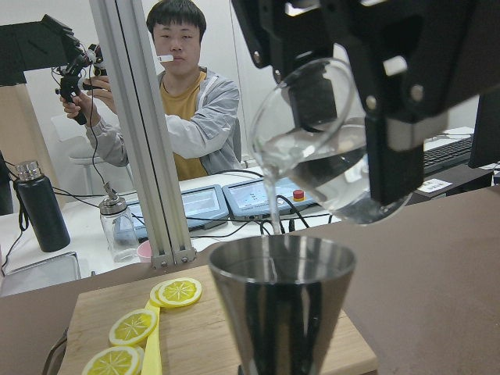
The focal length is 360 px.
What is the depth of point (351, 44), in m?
0.12
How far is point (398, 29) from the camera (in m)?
0.12
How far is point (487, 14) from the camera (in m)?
0.10
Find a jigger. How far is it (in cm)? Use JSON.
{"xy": [282, 285], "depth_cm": 10.7}
